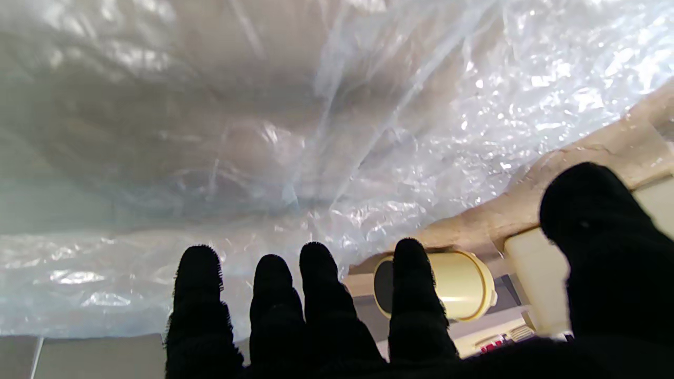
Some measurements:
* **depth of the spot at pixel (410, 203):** 23.7 cm
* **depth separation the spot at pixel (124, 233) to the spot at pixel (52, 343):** 10.3 cm
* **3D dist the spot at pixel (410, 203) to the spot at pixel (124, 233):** 20.1 cm
